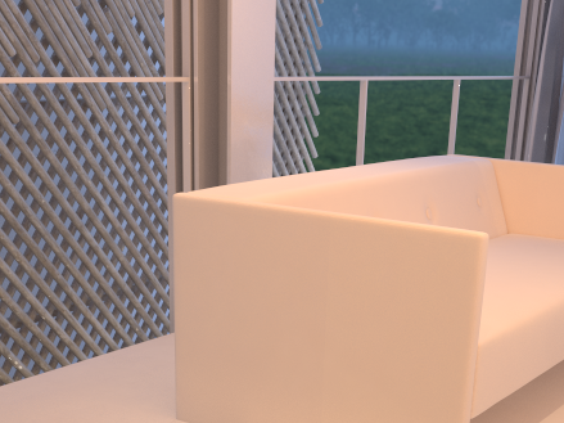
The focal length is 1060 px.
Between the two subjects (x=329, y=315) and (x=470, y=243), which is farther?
(x=329, y=315)

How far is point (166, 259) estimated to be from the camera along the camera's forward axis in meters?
5.08

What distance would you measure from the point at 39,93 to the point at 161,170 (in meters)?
0.80

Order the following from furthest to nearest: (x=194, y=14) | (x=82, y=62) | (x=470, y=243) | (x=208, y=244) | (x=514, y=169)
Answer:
(x=82, y=62) → (x=514, y=169) → (x=194, y=14) → (x=208, y=244) → (x=470, y=243)

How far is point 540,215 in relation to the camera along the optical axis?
232 centimetres

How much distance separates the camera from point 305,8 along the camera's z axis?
608 cm

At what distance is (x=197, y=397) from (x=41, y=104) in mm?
2851

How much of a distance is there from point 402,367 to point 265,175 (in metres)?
0.92

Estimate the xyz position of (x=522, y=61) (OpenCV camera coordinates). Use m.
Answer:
(0.81, -0.47, 3.80)

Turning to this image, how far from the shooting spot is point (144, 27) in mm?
4733

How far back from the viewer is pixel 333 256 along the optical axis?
4.90ft

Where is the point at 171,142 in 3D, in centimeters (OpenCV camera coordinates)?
(-22, -13, 226)

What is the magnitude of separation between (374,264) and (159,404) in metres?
0.50

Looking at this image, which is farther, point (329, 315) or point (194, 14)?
point (194, 14)

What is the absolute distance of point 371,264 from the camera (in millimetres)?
1463

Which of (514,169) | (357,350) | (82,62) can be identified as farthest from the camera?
(82,62)

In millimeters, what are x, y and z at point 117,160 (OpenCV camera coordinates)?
(-686, -189, 4720)

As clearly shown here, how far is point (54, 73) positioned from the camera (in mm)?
4215

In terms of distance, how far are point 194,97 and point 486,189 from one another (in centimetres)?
62

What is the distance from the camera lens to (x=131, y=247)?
472 centimetres

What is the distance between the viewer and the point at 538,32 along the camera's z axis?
12.3 ft

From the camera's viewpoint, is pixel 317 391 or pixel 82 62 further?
pixel 82 62

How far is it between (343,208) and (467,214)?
48 cm
